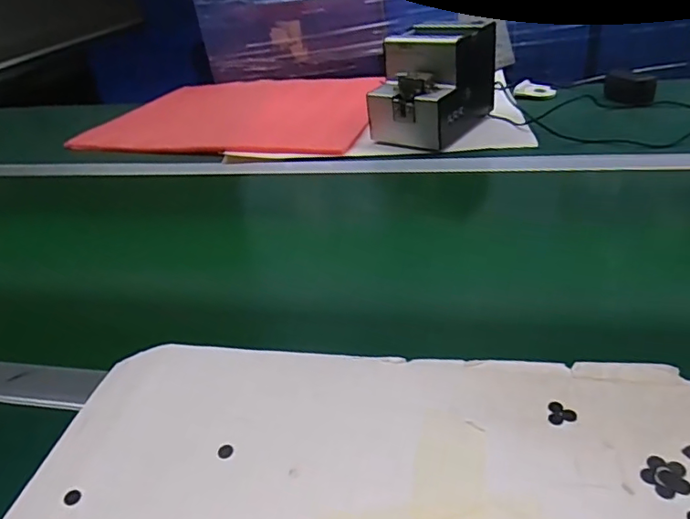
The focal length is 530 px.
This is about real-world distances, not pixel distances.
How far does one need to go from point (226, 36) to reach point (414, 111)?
0.596m

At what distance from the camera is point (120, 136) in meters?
1.005

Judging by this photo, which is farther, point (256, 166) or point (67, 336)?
point (67, 336)

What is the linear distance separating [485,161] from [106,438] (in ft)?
1.953

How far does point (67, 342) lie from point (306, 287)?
3.022 feet

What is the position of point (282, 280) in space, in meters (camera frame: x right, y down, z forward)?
(-0.173, 0.057, 1.454)

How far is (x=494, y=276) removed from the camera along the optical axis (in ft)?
4.071

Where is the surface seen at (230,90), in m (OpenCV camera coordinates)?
(-0.255, -0.377, 1.173)

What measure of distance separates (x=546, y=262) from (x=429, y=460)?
95.6 cm

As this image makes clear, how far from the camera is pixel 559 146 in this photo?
2.445 ft

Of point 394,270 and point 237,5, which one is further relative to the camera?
point 394,270

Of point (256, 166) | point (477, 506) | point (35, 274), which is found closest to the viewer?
point (477, 506)

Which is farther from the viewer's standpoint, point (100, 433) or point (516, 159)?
point (516, 159)

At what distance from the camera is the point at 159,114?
1.091 metres

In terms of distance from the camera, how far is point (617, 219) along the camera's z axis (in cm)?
116.1

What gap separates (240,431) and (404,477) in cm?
12.6

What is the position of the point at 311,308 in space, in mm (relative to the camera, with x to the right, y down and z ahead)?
(-94, 138, 1482)

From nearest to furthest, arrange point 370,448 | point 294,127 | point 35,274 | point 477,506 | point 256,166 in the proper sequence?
point 477,506, point 370,448, point 256,166, point 294,127, point 35,274

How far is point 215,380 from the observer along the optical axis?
1.413 feet

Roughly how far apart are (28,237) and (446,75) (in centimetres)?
136.7

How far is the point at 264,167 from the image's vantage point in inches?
32.85

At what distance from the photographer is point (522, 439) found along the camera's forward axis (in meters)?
0.352

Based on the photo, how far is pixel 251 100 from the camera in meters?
1.120
